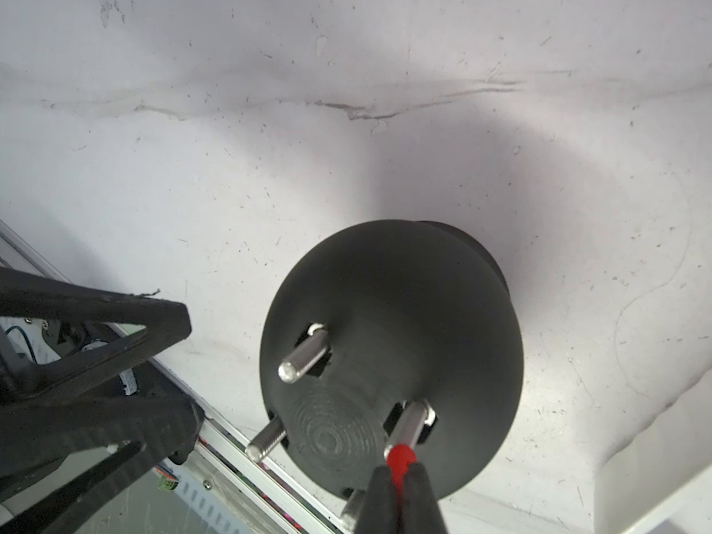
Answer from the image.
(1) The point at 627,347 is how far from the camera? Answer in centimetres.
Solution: Roughly 18.8cm.
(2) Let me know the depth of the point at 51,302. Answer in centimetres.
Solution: Estimated at 14.3cm.
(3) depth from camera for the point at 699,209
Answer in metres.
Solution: It's roughly 0.160m from the lens.
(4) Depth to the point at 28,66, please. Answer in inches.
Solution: Approximately 13.6in.
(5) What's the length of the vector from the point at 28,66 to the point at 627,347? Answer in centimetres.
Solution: The distance is about 47.9cm.
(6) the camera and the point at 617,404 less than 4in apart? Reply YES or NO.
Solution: NO
